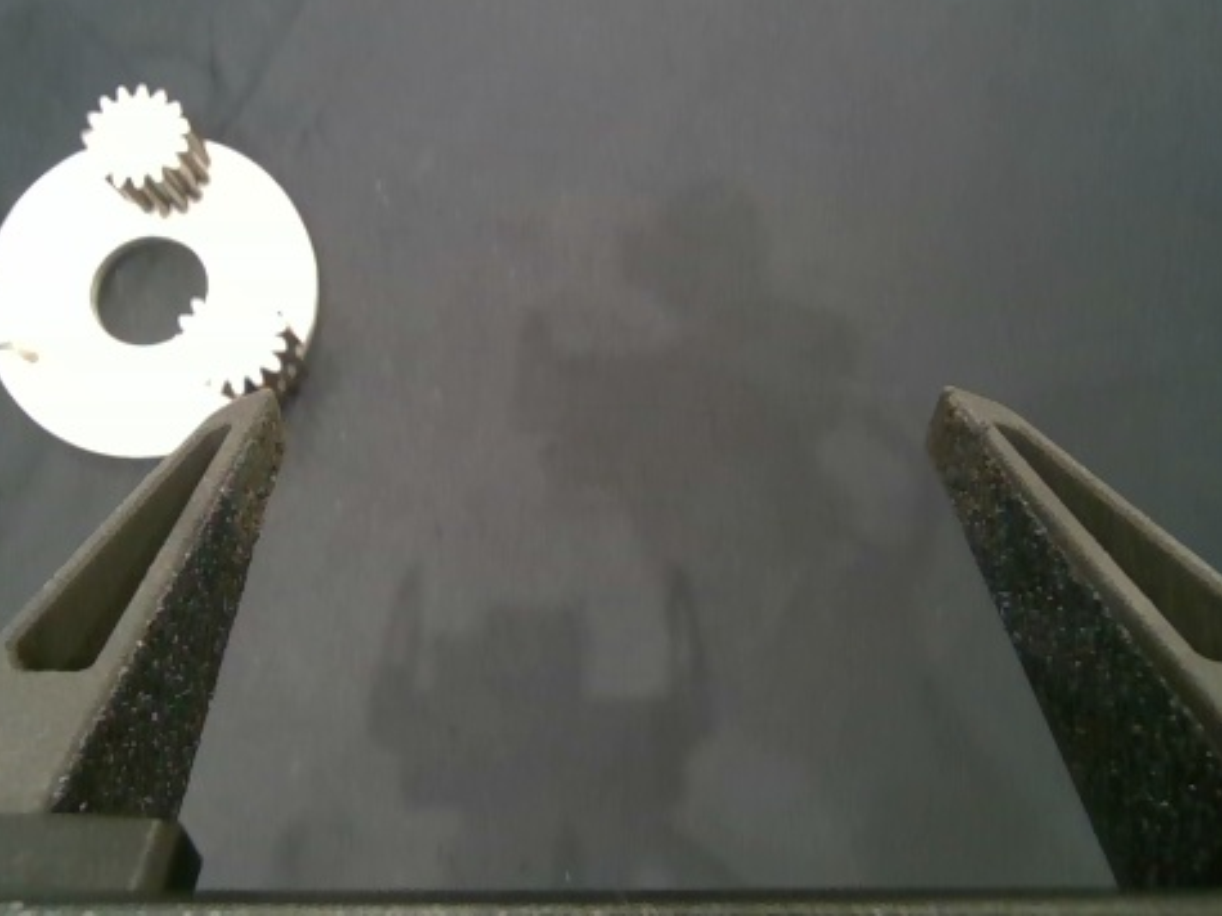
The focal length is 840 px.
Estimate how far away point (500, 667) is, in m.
0.327
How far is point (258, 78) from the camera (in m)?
0.367
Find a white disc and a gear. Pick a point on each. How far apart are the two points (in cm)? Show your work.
White disc: pixel (119, 397), depth ≈ 34.0 cm
Gear: pixel (142, 142), depth ≈ 32.7 cm
Difference across the image ≈ 10.1 cm
Depth difference = 34.0 - 32.7 = 1.3 cm
Total distance = √(difference across the image² + depth difference²) = √(10.1² + 1.3²) = 10.2 cm
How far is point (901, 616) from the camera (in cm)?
33.1
